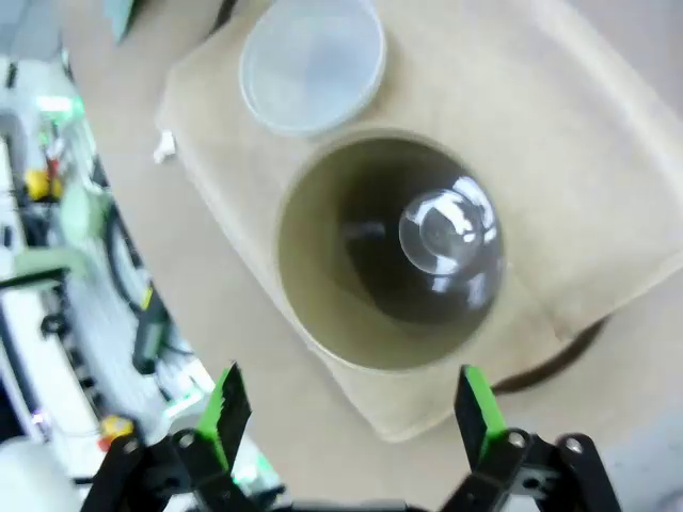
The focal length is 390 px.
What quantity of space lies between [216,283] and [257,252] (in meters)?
0.063

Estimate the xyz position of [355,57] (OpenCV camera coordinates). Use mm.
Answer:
(7, -157, 263)

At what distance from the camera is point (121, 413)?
710 millimetres

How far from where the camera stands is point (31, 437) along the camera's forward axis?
782 mm

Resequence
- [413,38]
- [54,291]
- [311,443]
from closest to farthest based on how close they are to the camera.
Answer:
[413,38], [311,443], [54,291]

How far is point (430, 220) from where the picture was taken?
0.257 metres

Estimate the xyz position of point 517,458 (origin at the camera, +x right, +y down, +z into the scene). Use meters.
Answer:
(0.044, 0.050, 0.084)

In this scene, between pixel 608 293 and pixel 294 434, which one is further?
pixel 294 434

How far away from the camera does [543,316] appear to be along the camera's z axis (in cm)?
25.0

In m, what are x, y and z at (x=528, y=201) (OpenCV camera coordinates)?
(0.128, -0.045, 0.249)

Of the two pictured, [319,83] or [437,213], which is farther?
[319,83]

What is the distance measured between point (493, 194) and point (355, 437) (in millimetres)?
243

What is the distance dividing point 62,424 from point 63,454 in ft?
0.535

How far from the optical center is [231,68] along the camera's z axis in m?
0.325

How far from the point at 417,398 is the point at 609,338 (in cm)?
15.7

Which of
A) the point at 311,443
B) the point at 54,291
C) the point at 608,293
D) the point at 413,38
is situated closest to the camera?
the point at 608,293

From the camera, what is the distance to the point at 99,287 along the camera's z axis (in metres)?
0.678

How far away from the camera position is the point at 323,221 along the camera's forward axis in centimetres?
17.2

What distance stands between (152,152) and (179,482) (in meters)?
0.389

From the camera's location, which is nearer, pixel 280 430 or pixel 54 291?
pixel 280 430

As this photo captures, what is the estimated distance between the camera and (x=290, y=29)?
0.853 feet

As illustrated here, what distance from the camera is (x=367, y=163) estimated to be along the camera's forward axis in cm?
16.8

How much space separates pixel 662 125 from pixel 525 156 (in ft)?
0.384
